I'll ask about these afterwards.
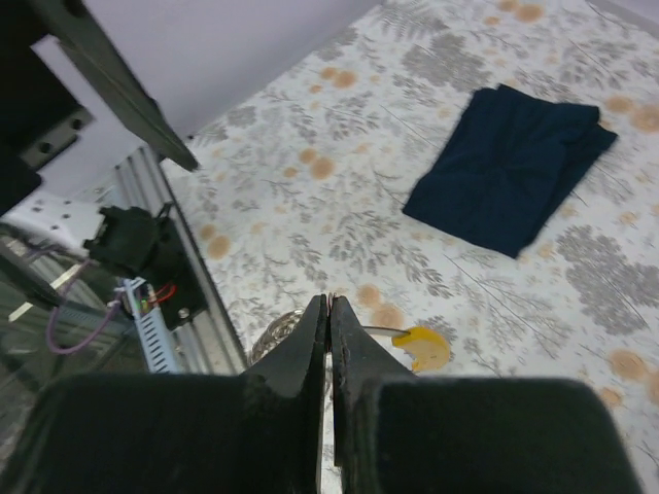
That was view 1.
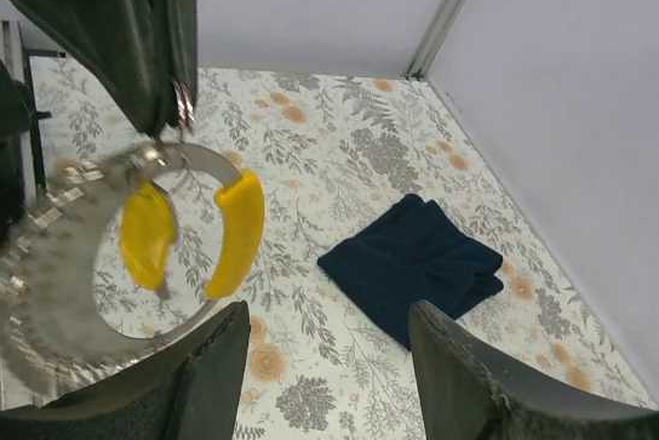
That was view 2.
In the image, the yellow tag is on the left.
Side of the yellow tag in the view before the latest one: right.
